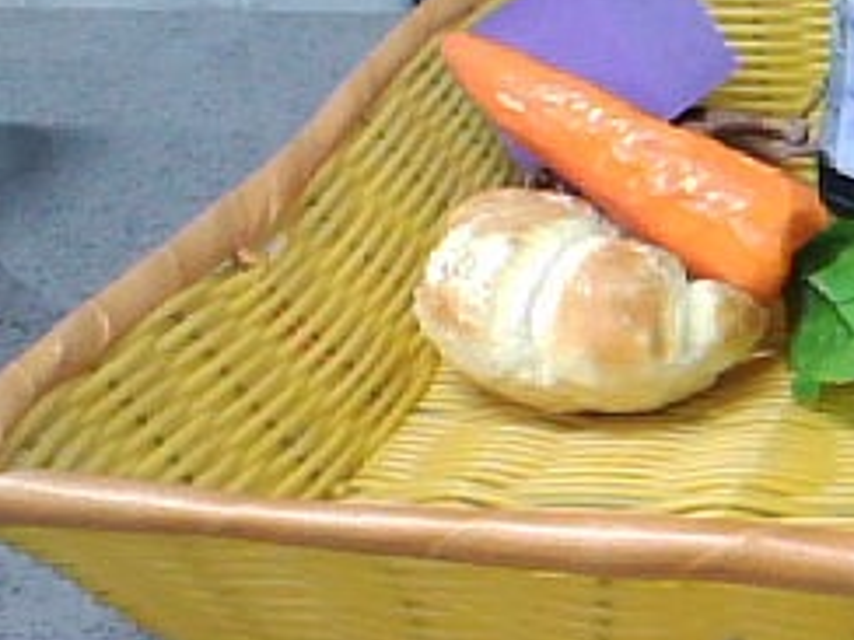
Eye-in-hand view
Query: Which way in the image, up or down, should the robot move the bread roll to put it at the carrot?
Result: Up.
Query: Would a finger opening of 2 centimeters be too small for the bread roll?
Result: Yes.
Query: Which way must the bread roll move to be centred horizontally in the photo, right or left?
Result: Left.
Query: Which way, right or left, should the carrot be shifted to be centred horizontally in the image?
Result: Left.
